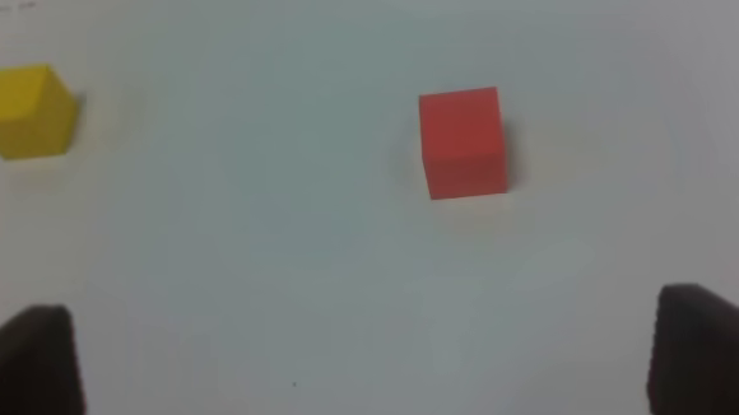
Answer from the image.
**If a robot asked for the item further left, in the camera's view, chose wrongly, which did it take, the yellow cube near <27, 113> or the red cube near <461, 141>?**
the red cube

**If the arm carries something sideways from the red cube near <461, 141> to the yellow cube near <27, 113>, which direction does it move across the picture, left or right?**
left

